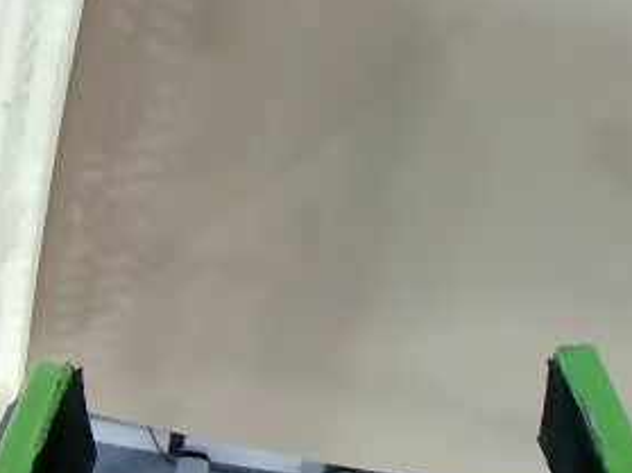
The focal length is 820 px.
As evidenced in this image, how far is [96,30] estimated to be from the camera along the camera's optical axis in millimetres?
325

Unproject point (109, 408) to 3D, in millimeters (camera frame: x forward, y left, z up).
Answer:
(419, 108, -92)

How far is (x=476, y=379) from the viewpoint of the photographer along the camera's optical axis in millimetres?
405

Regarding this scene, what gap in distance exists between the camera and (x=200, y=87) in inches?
13.22

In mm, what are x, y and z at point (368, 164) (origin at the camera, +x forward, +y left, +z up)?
(351, -22, 31)

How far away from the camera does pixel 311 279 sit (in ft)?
1.242

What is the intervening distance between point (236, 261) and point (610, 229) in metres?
0.173

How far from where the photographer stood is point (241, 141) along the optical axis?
13.67 inches

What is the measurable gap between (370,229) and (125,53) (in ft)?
0.432

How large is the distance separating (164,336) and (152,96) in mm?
123

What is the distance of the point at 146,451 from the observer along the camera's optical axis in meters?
1.489

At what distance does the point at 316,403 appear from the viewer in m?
0.414

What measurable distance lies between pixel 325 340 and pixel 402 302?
1.67 inches

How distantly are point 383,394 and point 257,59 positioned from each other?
0.182 m

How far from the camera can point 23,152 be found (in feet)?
1.024

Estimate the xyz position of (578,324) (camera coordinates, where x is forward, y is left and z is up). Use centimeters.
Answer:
(38.9, -12.9, -4.5)

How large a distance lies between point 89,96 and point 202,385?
0.158m

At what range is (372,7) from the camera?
0.319 meters
